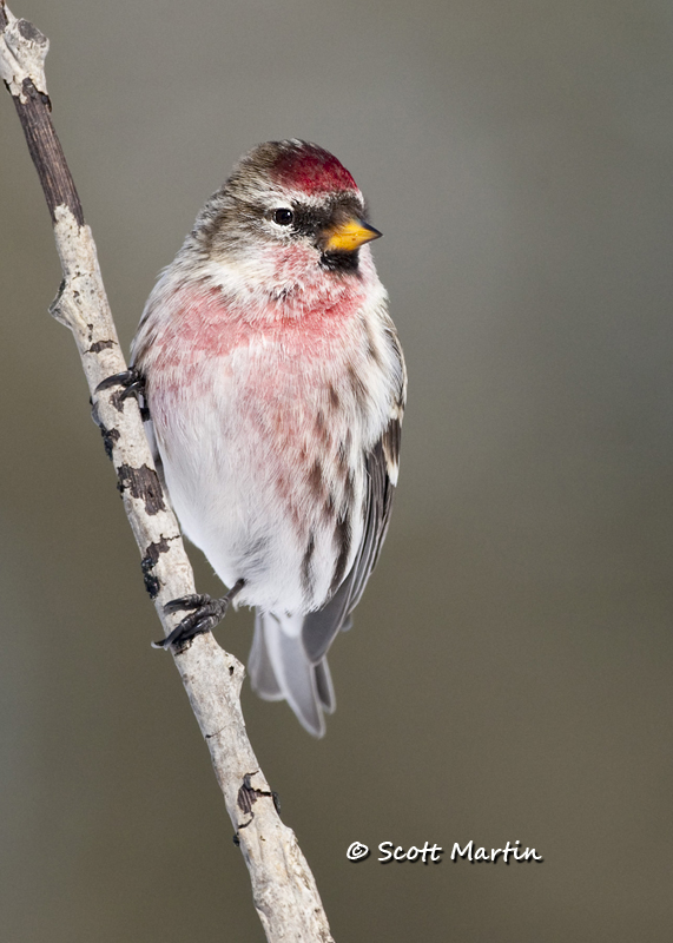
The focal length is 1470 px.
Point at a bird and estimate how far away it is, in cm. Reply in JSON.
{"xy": [278, 408], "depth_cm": 29.1}
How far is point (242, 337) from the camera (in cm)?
28.7
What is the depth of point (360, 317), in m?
0.301
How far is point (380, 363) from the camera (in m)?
0.310
